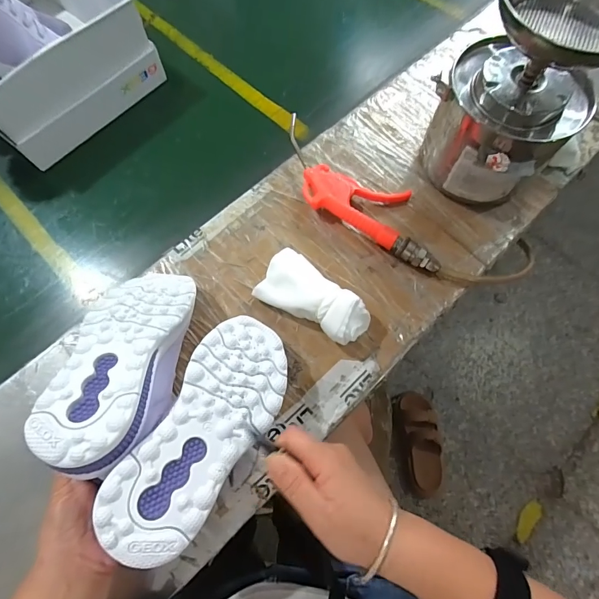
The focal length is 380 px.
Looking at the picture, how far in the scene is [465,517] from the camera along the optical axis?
39.10 inches

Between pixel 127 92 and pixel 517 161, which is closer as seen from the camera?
pixel 517 161

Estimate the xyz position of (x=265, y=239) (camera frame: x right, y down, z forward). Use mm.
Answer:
(-40, -71, 442)

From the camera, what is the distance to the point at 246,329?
0.35 m

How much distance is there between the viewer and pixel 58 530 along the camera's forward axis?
0.902 feet

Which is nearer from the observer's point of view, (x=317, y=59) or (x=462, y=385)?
(x=317, y=59)

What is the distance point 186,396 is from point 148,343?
5.8 cm

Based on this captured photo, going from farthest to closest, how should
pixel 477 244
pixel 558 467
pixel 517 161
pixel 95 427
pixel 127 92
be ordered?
1. pixel 558 467
2. pixel 127 92
3. pixel 477 244
4. pixel 517 161
5. pixel 95 427

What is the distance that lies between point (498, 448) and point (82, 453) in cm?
110.2

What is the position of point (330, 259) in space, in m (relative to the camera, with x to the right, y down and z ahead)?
(0.036, -0.046, 0.431)

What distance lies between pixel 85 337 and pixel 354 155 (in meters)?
0.37

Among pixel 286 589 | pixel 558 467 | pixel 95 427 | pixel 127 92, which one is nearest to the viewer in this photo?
pixel 95 427

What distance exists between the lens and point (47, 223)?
0.49 metres

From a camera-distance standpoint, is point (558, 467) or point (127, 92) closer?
point (127, 92)

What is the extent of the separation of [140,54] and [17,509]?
0.57m

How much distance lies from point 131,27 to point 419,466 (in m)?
1.06

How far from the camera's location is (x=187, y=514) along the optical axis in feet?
0.87

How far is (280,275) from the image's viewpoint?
1.274 ft

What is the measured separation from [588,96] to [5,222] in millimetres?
684

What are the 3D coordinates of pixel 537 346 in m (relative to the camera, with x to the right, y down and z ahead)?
(0.733, 0.143, 1.159)

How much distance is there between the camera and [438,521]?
3.251 feet

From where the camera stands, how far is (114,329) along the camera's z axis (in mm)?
328

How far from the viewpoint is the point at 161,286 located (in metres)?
0.38
